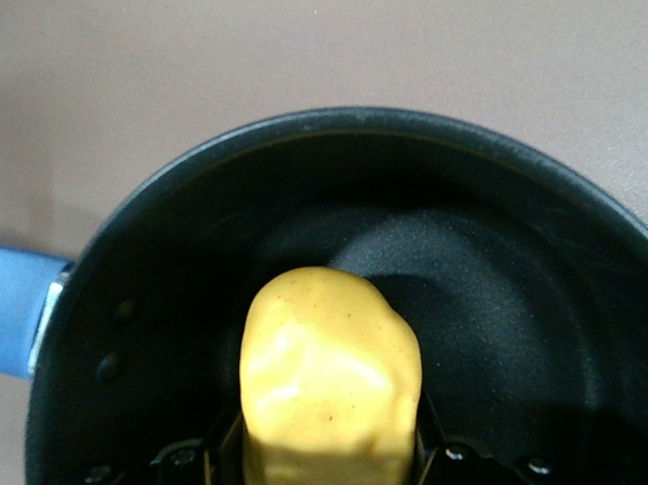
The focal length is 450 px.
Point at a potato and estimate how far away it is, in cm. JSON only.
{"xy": [329, 394], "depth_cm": 12.5}
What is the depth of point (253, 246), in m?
0.17
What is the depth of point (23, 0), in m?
0.22
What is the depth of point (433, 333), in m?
0.17
